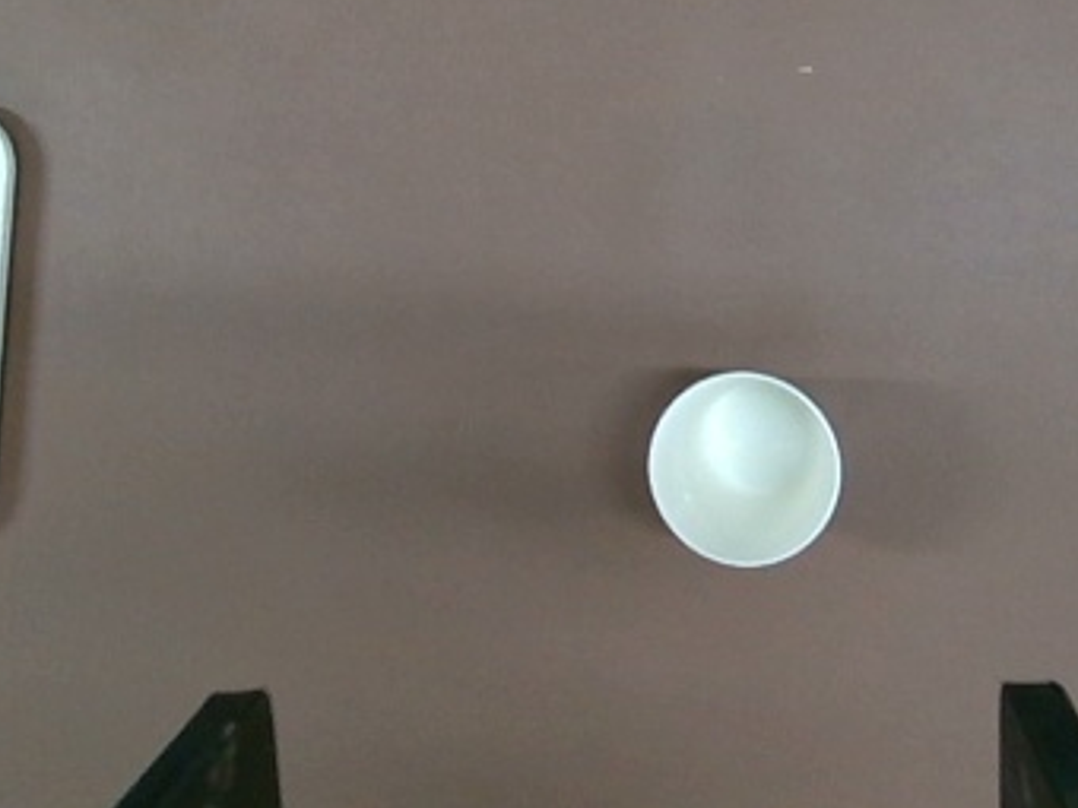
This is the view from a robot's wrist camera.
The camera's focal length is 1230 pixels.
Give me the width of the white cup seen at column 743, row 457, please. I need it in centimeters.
Just about 7.7 cm.
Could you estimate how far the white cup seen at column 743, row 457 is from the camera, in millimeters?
Approximately 534 mm.
